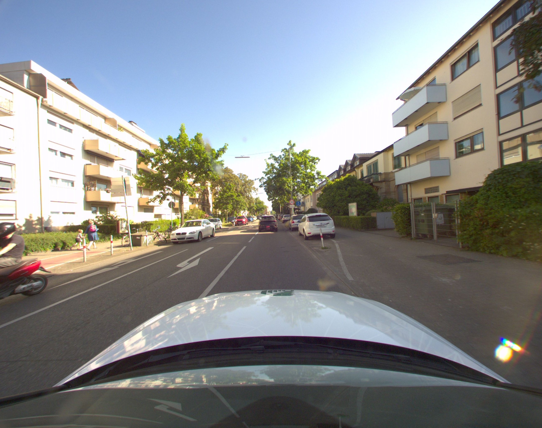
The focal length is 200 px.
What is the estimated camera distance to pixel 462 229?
648 cm

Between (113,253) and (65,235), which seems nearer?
(113,253)

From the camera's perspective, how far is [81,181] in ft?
69.2

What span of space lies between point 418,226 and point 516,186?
3.51 m

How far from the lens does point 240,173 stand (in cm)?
6069

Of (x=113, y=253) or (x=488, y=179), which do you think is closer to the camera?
(x=488, y=179)

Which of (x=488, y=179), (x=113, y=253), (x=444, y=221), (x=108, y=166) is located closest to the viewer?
(x=488, y=179)

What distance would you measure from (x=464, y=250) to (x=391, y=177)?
1831cm

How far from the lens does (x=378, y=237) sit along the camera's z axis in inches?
395

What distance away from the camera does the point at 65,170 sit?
1953cm

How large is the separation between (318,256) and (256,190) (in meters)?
53.6

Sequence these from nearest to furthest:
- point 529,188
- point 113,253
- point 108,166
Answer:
point 529,188
point 113,253
point 108,166

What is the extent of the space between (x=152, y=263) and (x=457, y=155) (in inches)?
777

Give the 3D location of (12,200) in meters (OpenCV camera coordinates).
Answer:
(-19.93, -0.92, 15.40)

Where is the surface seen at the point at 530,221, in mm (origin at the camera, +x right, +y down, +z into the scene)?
(5842, 203, 4635)

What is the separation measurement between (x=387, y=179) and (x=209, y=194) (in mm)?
52792

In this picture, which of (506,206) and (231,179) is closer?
(506,206)

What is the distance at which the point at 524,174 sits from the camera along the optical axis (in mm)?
5461

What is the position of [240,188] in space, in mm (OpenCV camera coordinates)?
(-9213, -6567, 55330)

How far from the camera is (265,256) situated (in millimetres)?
7456

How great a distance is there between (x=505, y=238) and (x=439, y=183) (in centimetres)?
1304

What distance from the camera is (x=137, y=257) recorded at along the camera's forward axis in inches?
341

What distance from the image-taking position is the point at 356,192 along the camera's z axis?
63.8 ft
